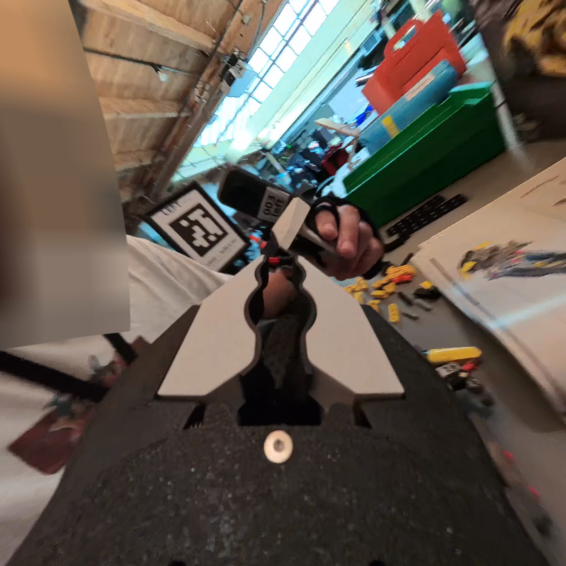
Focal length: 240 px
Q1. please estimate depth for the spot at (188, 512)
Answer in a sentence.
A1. That's 1.6 in.

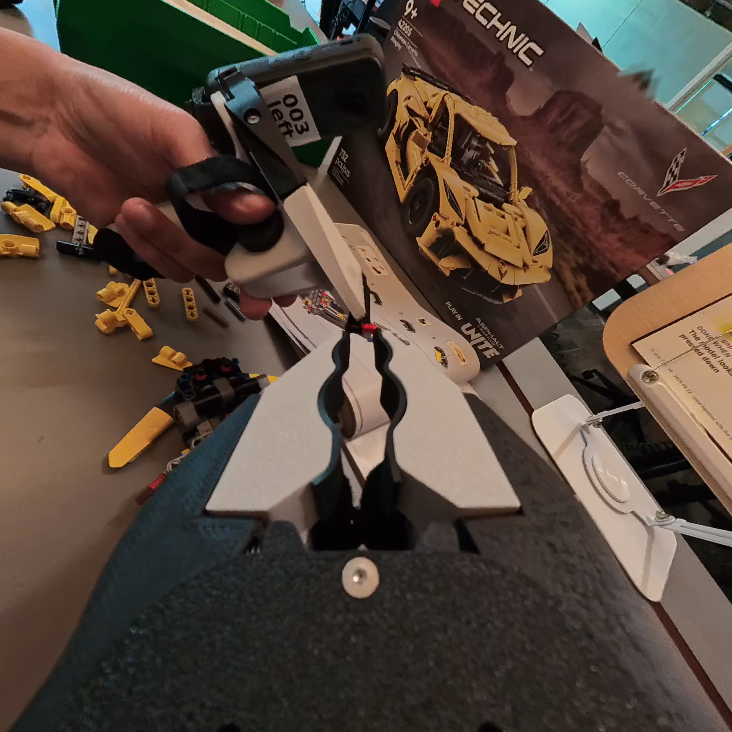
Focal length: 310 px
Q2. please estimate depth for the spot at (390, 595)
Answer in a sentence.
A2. That's 1.9 in.

